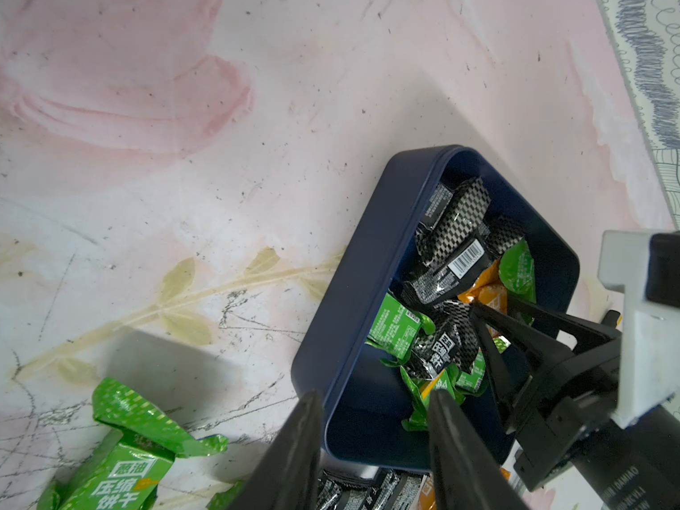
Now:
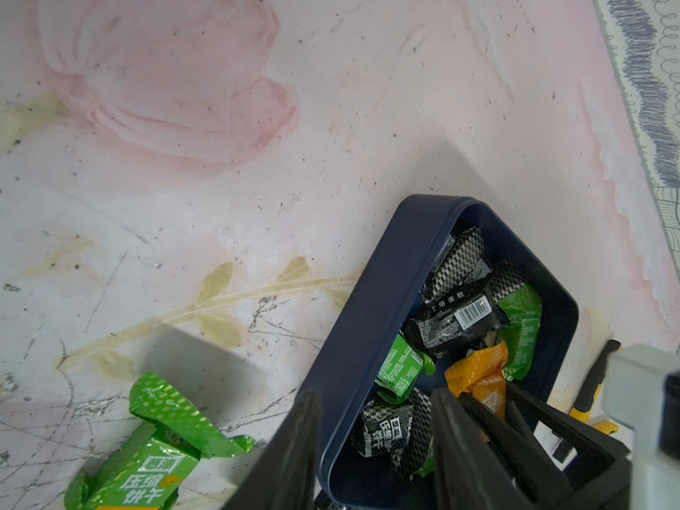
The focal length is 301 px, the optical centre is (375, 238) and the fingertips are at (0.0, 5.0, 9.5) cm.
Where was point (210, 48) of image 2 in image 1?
[144, 26]
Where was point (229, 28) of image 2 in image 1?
[164, 3]
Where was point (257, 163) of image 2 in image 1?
[211, 151]
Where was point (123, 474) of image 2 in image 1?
[92, 481]
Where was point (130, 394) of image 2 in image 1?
[92, 401]
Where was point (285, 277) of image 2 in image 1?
[253, 270]
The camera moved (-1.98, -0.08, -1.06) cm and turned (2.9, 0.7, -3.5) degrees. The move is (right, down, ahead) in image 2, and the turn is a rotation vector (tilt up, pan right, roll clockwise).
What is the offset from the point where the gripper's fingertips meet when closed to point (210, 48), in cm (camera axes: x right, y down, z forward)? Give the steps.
Match in image 1: (144, 26)
Lens distortion: small
With the camera's turn undone = (144, 26) rotated by (-2.9, -0.7, 3.5) degrees = (159, 33)
Shift in x = 159 - 210 = -51 px
Pixels from centre = 159 - 375 = -216 px
Depth = (focal length · move right - pixels from centre · move ahead) / shift = (301 · (-1.98) - (-216) · (-1.06)) / (-51) = (-595.98 - 228.96) / (-51) = -824.94 / (-51) = 16.2 cm
Right of the camera ≈ -8.9 cm
Down from the camera ≈ -9.6 cm
Offset = (right, down, depth) - fingertips = (-8.9, -9.6, 16.2) - (0.0, 5.0, 9.5) = (-8.9, -14.6, 6.7) cm
Would the fingertips close on that exact spot? no
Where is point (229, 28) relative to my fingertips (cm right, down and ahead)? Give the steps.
Match in image 1: (164, 3)
Lens distortion: small
With the camera's turn undone = (164, 3) rotated by (-2.9, -0.7, 3.5) degrees = (181, 13)
Shift in x = 181 - 229 = -48 px
Pixels from centre = 181 - 375 = -194 px
Depth = (focal length · move right - pixels from centre · move ahead) / shift = (301 · (-1.98) - (-194) · (-1.06)) / (-48) = (-595.98 - 205.64) / (-48) = -801.62 / (-48) = 16.7 cm
Right of the camera ≈ -8.1 cm
Down from the camera ≈ -10.9 cm
Offset = (right, down, depth) - fingertips = (-8.1, -10.9, 16.7) - (0.0, 5.0, 9.5) = (-8.1, -15.9, 7.2) cm
Would the fingertips close on that exact spot? no
